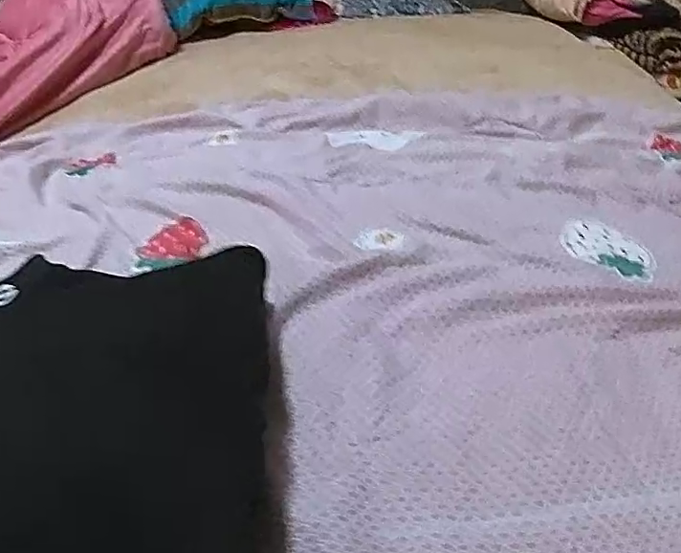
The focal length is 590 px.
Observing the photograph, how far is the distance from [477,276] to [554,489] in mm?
148

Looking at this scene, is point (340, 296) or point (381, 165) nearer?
point (340, 296)

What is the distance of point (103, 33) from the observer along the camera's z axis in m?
1.186

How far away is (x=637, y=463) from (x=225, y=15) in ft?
5.200

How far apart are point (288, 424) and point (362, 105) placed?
0.432m

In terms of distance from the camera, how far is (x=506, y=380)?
0.816ft

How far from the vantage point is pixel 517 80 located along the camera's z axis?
0.830 meters

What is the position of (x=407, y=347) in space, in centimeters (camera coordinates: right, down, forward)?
(3.2, 3.2, 27.3)

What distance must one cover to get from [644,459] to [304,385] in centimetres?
15.0

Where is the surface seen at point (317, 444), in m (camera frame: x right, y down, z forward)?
(-0.009, 0.065, 0.224)

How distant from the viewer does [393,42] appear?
1156mm

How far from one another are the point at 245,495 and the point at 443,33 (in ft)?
4.137

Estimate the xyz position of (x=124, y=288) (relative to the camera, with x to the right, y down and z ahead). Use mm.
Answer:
(-116, 4, 303)

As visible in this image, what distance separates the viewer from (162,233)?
1.313 ft

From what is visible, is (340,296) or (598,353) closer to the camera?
(598,353)

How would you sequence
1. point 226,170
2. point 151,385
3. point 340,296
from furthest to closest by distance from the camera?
point 226,170 > point 340,296 > point 151,385

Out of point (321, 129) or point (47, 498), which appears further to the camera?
point (321, 129)

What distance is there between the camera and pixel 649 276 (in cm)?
32.2

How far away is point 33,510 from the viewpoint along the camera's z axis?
17.9cm

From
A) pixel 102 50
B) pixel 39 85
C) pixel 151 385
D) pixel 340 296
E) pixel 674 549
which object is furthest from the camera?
pixel 102 50

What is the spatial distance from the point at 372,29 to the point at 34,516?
4.581 ft

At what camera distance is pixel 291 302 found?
1.009ft

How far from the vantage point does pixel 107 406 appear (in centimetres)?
22.7
